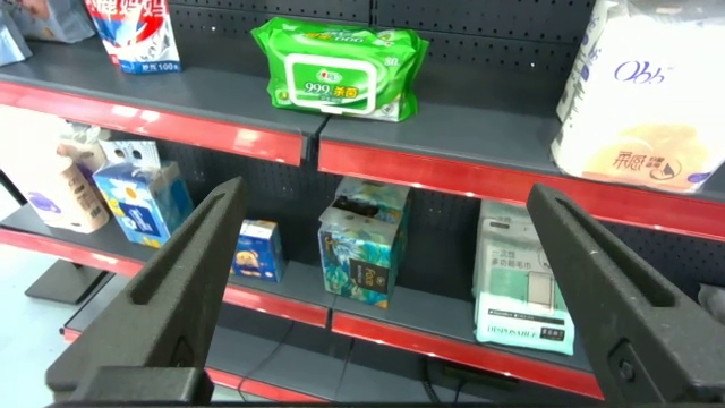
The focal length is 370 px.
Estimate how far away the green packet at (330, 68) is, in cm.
45.9
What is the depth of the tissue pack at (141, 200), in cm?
74.0
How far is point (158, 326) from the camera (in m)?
0.07
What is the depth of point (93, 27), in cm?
67.9
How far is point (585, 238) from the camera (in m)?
0.10
